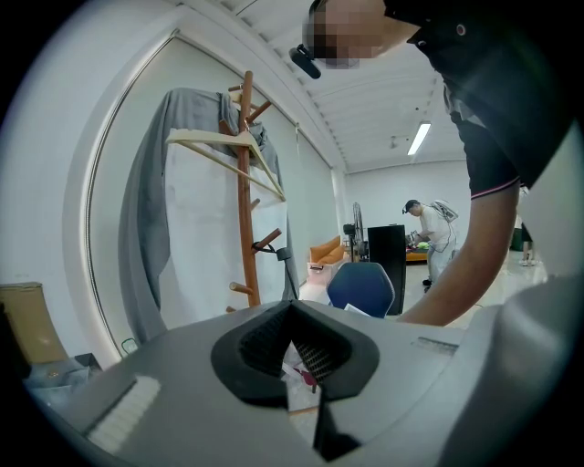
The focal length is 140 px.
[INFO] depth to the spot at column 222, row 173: 13 in
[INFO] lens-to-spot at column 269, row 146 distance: 20 in
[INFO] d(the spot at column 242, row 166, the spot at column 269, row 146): 10 in
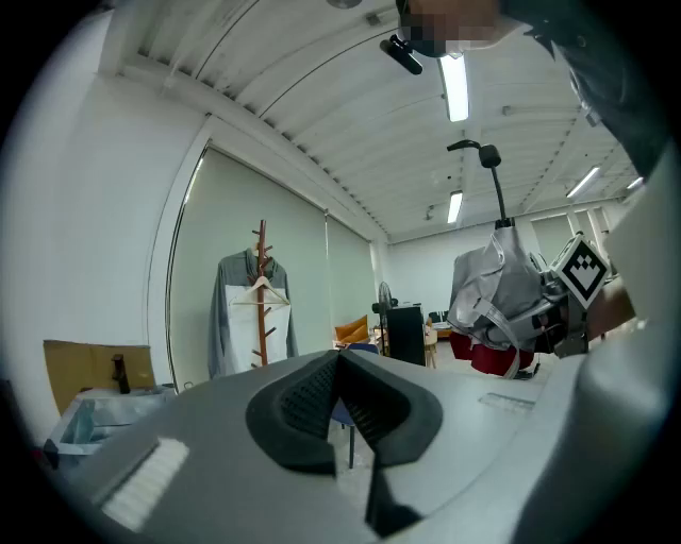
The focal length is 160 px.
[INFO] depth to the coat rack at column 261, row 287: 33 in
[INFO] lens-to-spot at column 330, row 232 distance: 98 in
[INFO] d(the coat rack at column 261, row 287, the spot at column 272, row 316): 8 in
